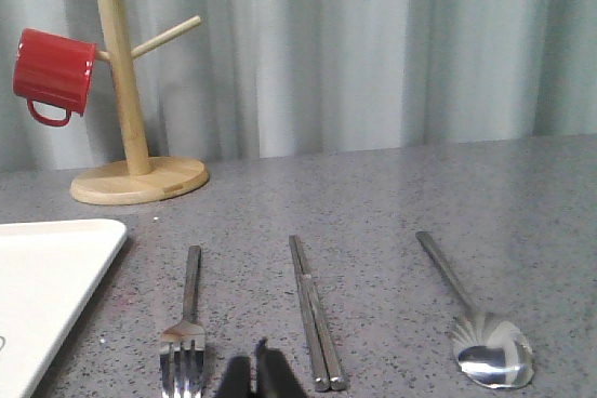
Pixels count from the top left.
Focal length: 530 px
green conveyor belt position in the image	green conveyor belt not found
the spoon approach-axis distance ahead of gripper	178 millimeters
chopsticks pixel	(x=316, y=318)
